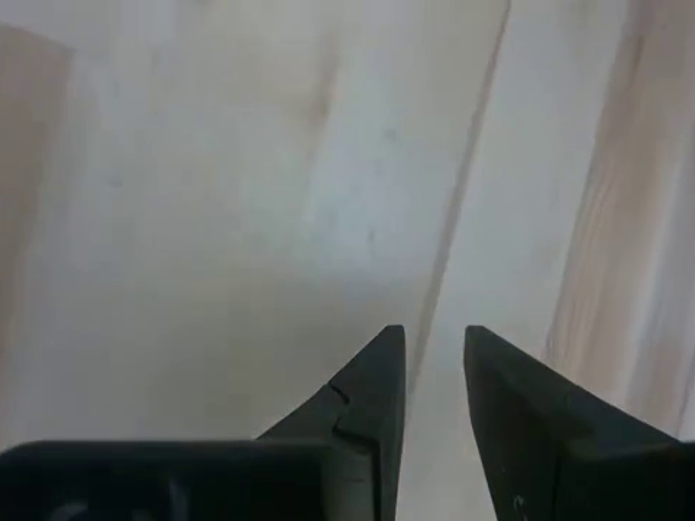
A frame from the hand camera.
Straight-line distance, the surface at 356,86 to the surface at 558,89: 7 cm.
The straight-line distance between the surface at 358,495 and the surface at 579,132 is 14 cm.
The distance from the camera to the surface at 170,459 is 4 cm.
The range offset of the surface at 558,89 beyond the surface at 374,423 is 8 cm.
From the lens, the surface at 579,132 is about 14 cm away.
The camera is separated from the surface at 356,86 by 12 cm.
